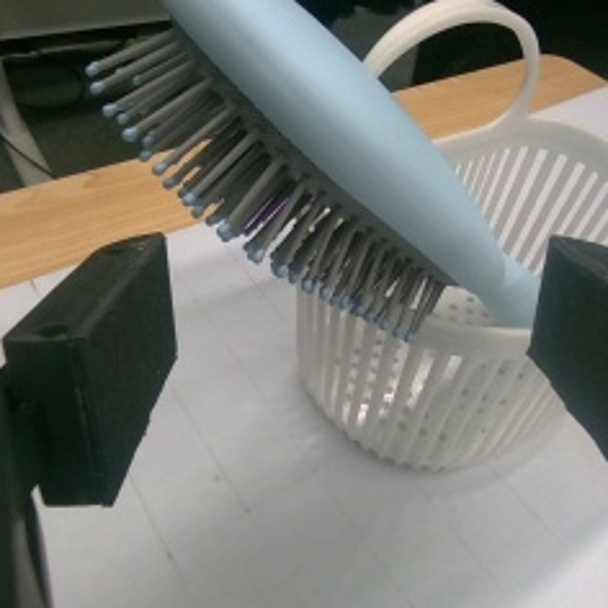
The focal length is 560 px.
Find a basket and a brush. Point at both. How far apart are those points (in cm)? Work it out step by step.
Basket: at (441, 400), depth ≈ 17.8 cm
Brush: at (305, 166), depth ≈ 10.3 cm
Gap in the image plane ≈ 6.9 cm
Depth gap = 17.8 − 10.3 = 7.5 cm
Straight-line distance = √(gap in the image plane² + depth gap²) = √(6.9² + 7.5²) = 10.2 cm
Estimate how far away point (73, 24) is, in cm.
140.4
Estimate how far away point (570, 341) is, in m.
0.098
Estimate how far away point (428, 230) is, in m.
0.120
